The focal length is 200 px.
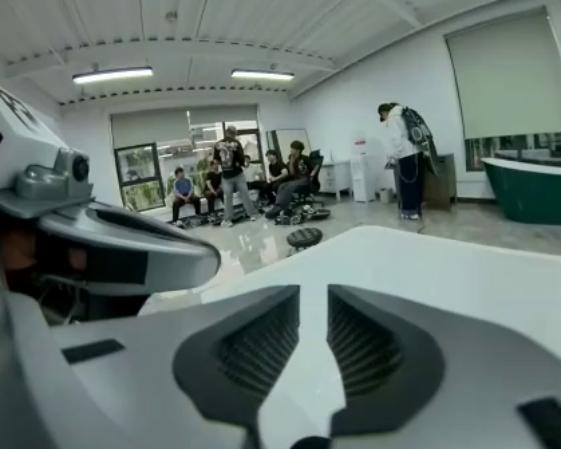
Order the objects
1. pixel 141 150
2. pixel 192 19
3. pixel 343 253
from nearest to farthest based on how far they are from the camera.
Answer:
1. pixel 343 253
2. pixel 192 19
3. pixel 141 150

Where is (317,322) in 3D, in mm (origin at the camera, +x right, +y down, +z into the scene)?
(93, 263, 524)

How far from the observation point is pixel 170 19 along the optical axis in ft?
5.023

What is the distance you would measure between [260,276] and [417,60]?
3.657m

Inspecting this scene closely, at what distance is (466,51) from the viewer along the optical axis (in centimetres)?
140.8

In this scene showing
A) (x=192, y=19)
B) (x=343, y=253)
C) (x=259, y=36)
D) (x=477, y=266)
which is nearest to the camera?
(x=477, y=266)

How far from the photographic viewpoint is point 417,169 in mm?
1902

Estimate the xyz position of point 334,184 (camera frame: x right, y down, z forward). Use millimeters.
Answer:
(1070, -792, 3901)

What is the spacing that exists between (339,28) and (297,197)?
2835 millimetres

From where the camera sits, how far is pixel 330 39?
2344 mm

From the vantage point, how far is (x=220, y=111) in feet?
13.709

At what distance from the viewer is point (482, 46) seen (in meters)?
1.190

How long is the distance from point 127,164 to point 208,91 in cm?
232.4

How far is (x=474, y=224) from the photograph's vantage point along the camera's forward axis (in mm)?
1626

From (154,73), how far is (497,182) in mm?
5220

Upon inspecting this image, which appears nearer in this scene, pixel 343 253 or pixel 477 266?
pixel 477 266

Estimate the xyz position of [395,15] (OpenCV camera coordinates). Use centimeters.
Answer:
(154.1, -288.4, 160.1)

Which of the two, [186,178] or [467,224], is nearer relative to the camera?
[467,224]

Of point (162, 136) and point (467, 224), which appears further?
point (162, 136)

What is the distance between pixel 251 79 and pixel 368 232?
14.350 ft

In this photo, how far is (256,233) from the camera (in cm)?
288.1

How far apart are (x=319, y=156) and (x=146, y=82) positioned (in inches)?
141.88

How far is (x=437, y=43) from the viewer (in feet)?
5.423
